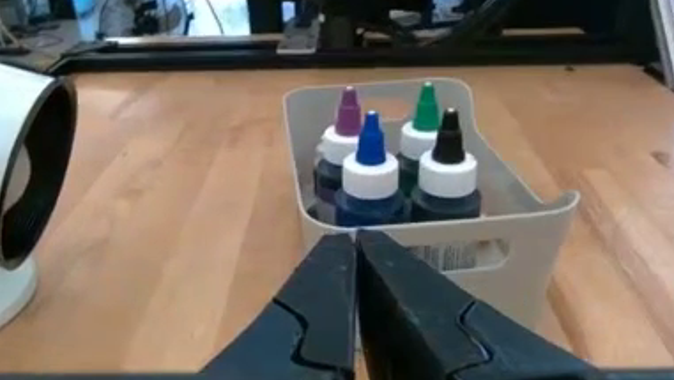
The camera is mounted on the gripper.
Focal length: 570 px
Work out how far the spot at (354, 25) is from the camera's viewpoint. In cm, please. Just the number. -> 72.7
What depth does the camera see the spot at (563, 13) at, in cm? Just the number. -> 77.5
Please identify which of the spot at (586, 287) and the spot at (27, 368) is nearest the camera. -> spot at (27, 368)
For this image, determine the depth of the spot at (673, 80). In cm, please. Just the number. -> 63.6
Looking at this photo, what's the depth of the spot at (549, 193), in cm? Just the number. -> 45.0
